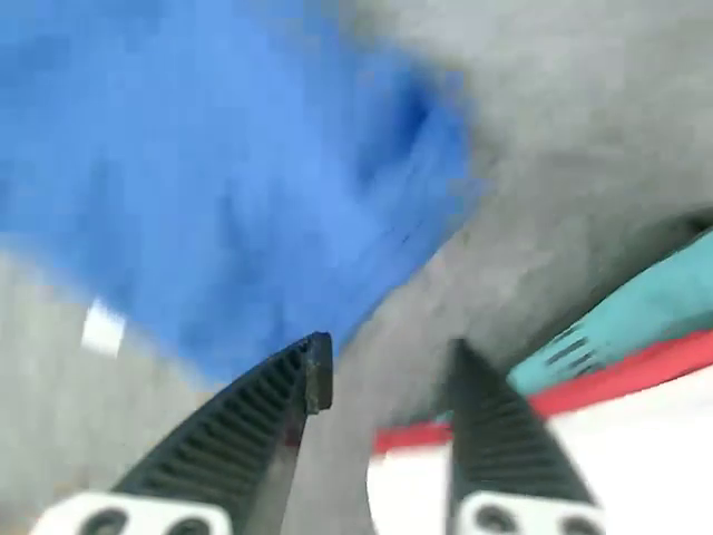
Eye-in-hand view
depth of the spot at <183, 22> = 0.18 m
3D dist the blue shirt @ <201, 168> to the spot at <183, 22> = 0.05 m
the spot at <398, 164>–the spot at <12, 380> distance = 0.19 m
